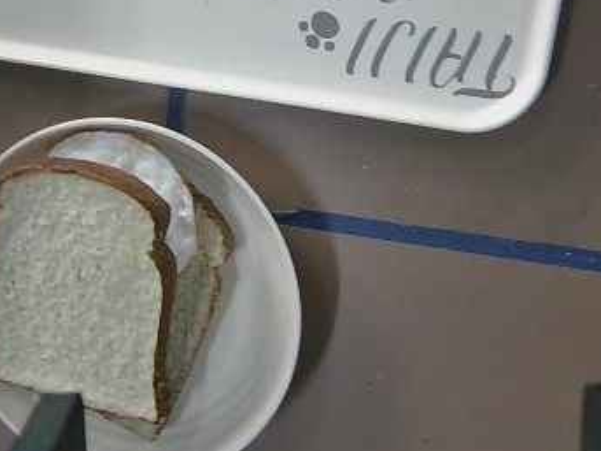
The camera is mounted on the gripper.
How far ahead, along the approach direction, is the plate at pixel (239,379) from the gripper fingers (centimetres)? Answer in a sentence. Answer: Measured along the approach axis, the fingertips are short of the plate at pixel (239,379) by 26.7 centimetres.
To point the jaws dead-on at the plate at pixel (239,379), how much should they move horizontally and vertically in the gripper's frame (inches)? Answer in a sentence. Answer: The alignment correction needed for the plate at pixel (239,379) in the tool frame is 1.1 inches to the left and 4.6 inches down.
